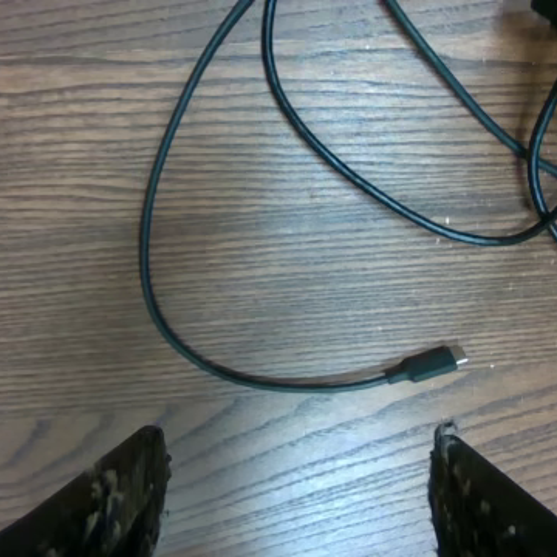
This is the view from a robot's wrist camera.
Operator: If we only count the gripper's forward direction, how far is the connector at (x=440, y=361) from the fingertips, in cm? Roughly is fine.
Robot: About 14 cm.
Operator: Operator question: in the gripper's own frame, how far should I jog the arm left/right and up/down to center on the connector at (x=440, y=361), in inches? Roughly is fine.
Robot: Right 3 in, then down 3 in.
